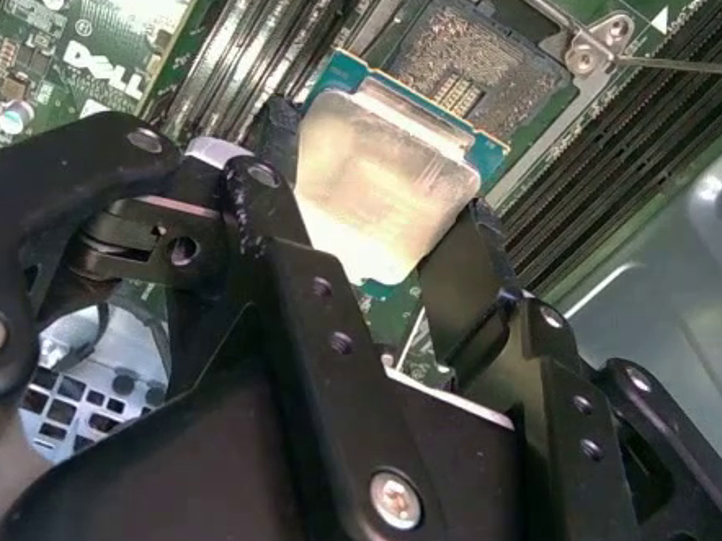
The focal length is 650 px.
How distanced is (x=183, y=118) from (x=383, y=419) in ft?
0.529

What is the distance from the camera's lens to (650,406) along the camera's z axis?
110mm

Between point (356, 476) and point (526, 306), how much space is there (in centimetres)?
6.7

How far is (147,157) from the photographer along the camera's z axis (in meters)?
0.099

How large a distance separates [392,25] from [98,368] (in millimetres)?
211

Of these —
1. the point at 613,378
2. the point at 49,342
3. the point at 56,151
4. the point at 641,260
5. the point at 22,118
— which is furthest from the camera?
the point at 49,342

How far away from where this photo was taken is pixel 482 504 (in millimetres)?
79

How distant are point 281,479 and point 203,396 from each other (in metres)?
0.013

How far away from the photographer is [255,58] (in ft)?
0.641

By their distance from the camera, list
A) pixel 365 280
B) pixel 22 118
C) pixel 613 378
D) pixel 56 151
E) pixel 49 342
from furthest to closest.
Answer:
pixel 49 342 > pixel 22 118 > pixel 365 280 > pixel 613 378 > pixel 56 151

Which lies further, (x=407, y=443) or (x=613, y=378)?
(x=613, y=378)

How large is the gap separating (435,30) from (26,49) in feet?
0.417

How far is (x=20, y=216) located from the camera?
7.5 centimetres

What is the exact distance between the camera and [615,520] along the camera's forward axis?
0.079 meters

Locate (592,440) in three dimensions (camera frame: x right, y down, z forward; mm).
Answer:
(31, 23, 90)

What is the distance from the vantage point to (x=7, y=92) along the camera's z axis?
0.651 ft

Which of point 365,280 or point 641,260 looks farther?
point 641,260

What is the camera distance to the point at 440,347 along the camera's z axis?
13.7 cm

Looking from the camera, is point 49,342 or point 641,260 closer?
point 641,260

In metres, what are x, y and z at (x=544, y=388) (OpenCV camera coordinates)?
(0.027, 0.017, 0.097)

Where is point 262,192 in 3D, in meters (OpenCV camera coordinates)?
(-0.016, -0.013, 0.107)

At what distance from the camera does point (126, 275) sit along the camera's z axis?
100mm
